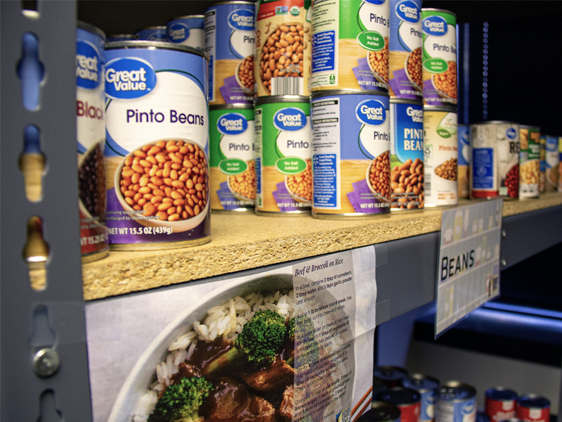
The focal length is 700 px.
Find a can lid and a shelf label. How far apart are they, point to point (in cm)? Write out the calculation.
Can lid: pixel (154, 46), depth: about 43.1 cm
Shelf label: pixel (467, 261), depth: about 73.5 cm
Difference across the image: about 31.3 cm
Depth difference = 73.5 - 43.1 = 30.4 cm
Total distance = sqrt(difference across the image^2 + depth difference^2) = sqrt(31.3^2 + 30.4^2) = 43.6 cm
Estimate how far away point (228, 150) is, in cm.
69.8
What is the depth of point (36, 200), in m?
0.355
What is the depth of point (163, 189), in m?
0.437
